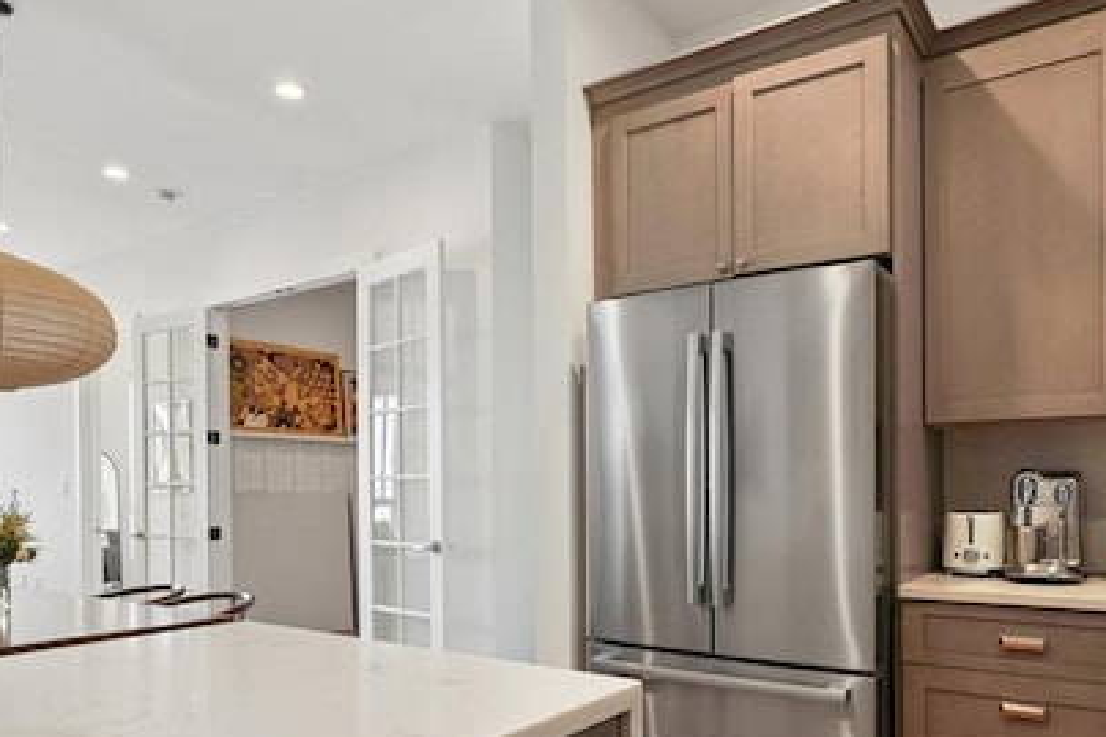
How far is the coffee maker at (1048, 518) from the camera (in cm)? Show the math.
Opposite edges: (1043, 472), (1043, 581)
Physical size ~ 32.6 cm
Size in the image = 581 - 472 = 109 px
Focal length ~ 840 px
Distance = focal length * physical size / size in the image = 840 * 32.6 / 109 = 251.2 cm
